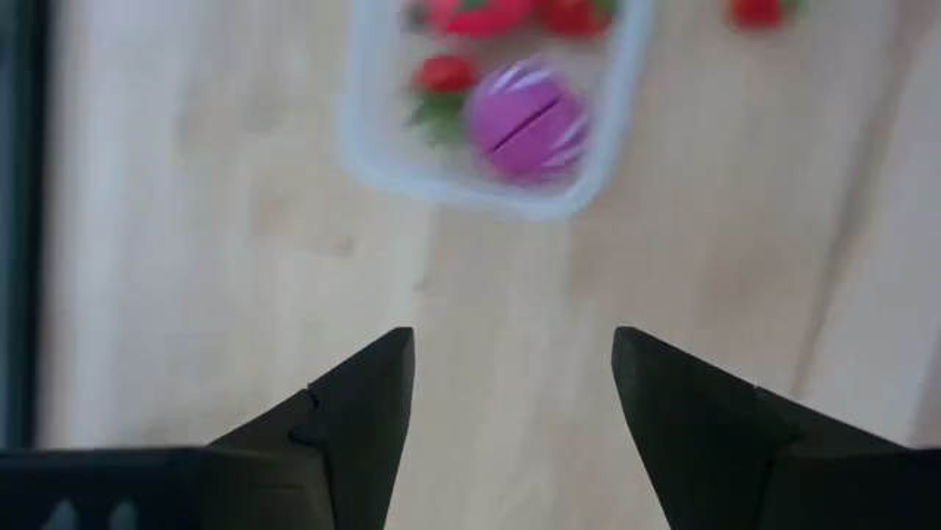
how much left or right till im lined up with the smooth magenta ball located at (525, 121)
In cm, please. Use signs: + is right. 1.0
would 20 centimeters of forward travel leave the gripper short of the smooth magenta ball located at (525, 121) No.
Please tell me how far I should go up or down in the gripper's frame to center on the smooth magenta ball located at (525, 121). In cm, please. Count up as positive. 4.6
